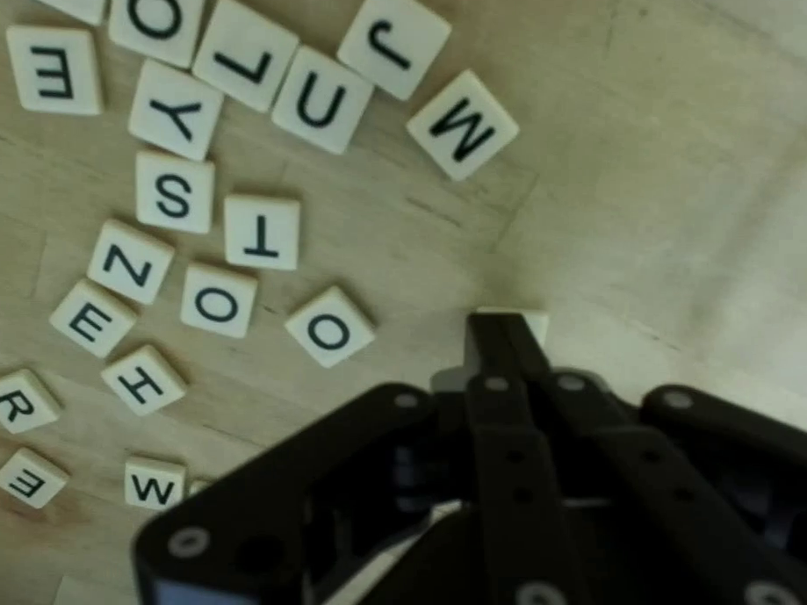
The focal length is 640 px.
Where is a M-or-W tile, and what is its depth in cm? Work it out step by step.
Location: (463, 126)
Edges: (430, 156), (495, 99)
Apparent size = √((495 − 430)² + (156 − 99)²) = 86 px
Real size ≈ 1.9 cm
Distance = focal length × real size / apparent size = 640 × 1.9 / 86 = 14.1 cm
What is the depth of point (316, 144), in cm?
15.0
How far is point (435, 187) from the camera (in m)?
0.157
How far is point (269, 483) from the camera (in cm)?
9.7
